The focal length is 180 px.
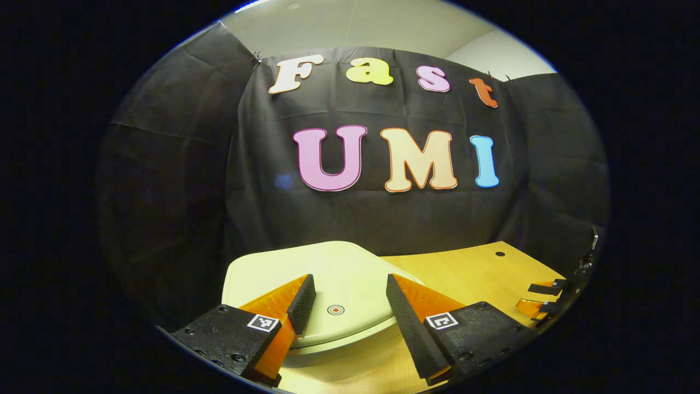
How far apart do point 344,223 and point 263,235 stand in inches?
14.67

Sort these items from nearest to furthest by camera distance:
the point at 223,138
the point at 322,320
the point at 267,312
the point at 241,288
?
the point at 267,312
the point at 322,320
the point at 241,288
the point at 223,138

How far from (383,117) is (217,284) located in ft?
3.541

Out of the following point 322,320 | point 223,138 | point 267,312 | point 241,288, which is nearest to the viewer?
point 267,312

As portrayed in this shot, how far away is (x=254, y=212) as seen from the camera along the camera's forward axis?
2.252 feet

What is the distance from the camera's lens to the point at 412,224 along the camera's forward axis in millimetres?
703

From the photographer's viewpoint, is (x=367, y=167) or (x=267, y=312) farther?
(x=367, y=167)

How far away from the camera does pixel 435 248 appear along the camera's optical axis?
722mm

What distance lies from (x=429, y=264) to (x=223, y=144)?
42.10 inches

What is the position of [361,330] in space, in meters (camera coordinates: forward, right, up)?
(0.094, 0.009, -0.107)

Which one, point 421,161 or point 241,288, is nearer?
point 241,288

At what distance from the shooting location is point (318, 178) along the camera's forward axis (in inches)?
26.71

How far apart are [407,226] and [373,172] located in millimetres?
290

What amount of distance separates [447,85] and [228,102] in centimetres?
108.3

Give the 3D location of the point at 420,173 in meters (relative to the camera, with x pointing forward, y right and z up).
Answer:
(0.667, 0.294, 0.128)

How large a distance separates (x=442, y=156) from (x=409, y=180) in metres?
0.200

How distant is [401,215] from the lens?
698 millimetres

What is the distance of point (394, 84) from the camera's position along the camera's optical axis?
625mm

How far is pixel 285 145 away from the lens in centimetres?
67.0

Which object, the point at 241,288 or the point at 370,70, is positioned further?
the point at 370,70

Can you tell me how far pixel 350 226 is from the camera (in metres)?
0.714

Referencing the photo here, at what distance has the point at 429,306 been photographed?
79 millimetres

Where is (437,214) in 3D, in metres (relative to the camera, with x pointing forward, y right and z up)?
(0.691, 0.385, -0.066)
